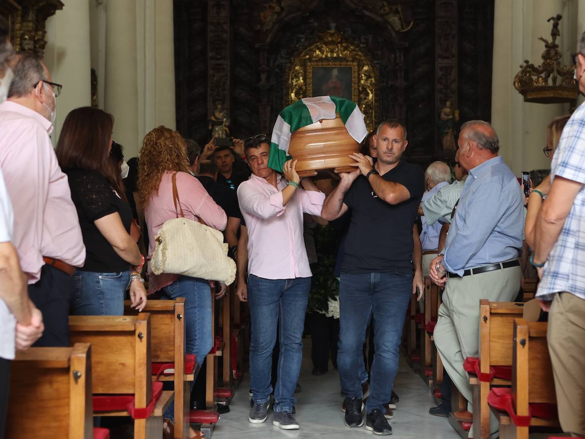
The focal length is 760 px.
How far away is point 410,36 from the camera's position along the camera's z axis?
570 inches

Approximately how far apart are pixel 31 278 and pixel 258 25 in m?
12.6

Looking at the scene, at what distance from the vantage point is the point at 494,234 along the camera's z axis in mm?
4249

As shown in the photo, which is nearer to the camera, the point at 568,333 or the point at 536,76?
the point at 568,333

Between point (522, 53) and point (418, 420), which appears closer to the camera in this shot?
point (418, 420)

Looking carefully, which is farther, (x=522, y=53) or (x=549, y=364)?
(x=522, y=53)

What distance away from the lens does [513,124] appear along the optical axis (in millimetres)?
11662

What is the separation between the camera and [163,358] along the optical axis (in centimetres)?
398

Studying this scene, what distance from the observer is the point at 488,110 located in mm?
14228

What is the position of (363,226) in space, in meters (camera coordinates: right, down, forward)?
(0.44, 0.05, 4.74)

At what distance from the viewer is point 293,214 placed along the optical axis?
16.0 ft

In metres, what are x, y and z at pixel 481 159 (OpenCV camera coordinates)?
(1.08, -0.35, 4.37)

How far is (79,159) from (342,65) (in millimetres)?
11622

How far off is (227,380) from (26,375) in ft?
11.6

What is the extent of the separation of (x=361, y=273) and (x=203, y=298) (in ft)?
3.21

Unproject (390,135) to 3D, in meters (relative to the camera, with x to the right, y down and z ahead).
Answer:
(0.60, -0.52, 4.69)

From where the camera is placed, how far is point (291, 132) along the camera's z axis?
4344 millimetres

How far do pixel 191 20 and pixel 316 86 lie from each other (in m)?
2.71

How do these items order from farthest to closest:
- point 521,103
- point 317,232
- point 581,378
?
point 521,103, point 317,232, point 581,378

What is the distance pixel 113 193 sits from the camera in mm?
3497

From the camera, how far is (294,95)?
14564 millimetres

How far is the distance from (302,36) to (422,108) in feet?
8.85

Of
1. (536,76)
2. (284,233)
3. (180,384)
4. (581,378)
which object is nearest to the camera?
(581,378)
